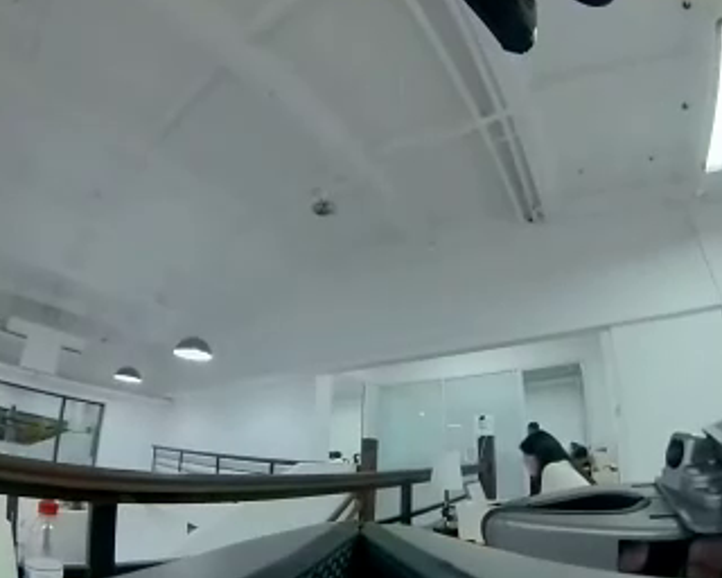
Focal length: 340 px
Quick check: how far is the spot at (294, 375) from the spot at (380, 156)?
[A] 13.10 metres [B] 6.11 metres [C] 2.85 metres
C
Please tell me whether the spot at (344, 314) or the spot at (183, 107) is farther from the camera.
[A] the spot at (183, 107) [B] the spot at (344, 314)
B
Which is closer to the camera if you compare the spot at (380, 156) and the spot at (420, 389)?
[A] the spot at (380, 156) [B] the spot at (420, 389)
A
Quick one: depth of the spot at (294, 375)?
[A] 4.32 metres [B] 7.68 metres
A
